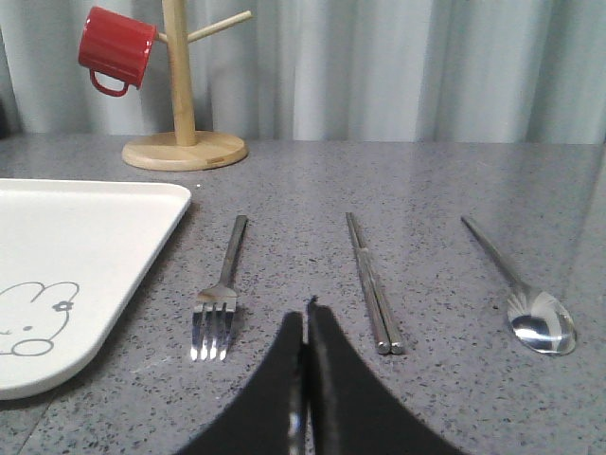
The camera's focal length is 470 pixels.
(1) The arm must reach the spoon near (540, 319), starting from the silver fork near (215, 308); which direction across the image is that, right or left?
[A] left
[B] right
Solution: B
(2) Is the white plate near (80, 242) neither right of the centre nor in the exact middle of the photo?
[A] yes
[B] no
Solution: A
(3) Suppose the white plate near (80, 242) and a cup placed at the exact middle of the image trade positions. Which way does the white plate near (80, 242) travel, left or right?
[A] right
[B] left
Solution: A
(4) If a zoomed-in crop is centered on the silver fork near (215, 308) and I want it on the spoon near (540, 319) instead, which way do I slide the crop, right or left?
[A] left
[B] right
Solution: B
